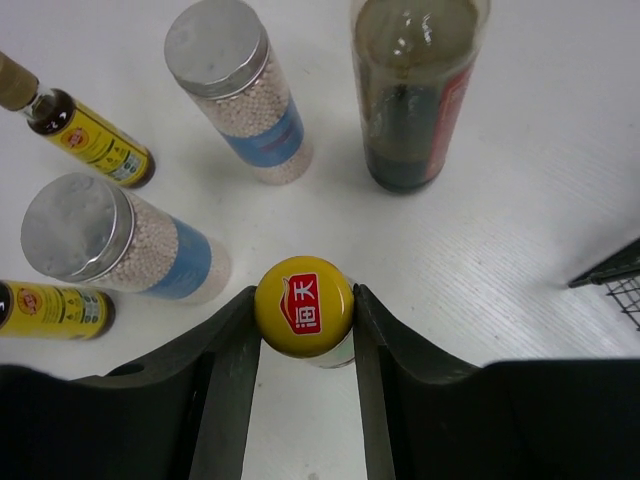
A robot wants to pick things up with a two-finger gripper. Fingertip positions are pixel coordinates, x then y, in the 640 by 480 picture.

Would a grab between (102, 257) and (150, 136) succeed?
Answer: No

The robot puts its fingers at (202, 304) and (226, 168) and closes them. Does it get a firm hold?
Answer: No

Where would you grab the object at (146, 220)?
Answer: [[80, 302], [134, 177]]

